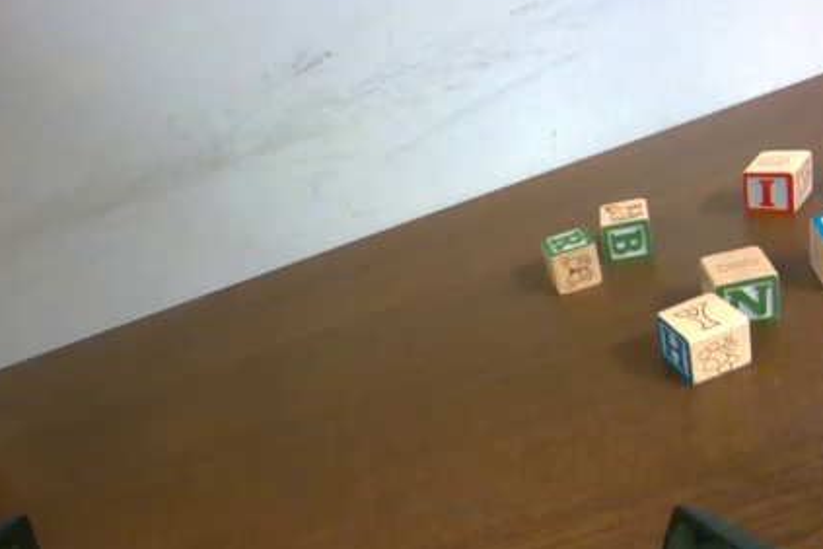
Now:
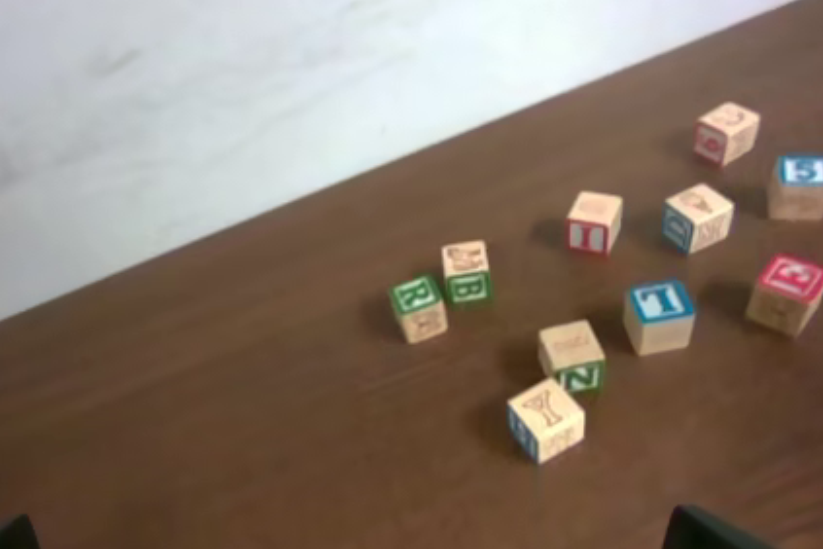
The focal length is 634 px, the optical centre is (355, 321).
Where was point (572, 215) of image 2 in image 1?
[750, 169]
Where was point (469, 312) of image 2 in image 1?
[628, 268]
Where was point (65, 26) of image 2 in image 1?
[278, 30]
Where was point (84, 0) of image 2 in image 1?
[295, 8]
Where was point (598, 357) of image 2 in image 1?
[771, 273]
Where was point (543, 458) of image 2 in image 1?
[699, 378]
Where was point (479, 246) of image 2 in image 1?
[640, 201]
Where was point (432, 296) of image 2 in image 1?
[585, 241]
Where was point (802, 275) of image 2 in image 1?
out of view
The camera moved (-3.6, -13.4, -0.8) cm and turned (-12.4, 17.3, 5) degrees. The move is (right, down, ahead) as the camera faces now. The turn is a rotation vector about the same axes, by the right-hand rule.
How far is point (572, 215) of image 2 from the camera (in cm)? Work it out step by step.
Match in image 1: (750, 169)
Lens distortion: small
With the camera's turn undone = (750, 169) rotated by (12.4, -17.3, -5) degrees = (521, 18)
Disparity in y = 18 − 215 = -197 px
Pixels from centre = 18 − 321 = -303 px
Depth = (focal length × move down − pixels from centre × move ahead) ÷ disparity = (634 × (-13.4) − (-303) × (-0.8)) ÷ (-197) = (-8495.6 − 242.4) ÷ (-197) = -8738 ÷ (-197) = 44.4 cm
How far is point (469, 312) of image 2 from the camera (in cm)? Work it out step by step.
Match in image 1: (628, 268)
Lens distortion: small
With the camera's turn undone = (628, 268) rotated by (12.4, -17.3, -5) degrees = (417, 119)
Disparity in y = 119 − 312 = -193 px
Pixels from centre = 119 − 321 = -202 px
Depth = (focal length × move down − pixels from centre × move ahead) ÷ disparity = (634 × (-13.4) − (-202) × (-0.8)) ÷ (-193) = (-8495.6 − 161.6) ÷ (-193) = -8657.2 ÷ (-193) = 44.9 cm
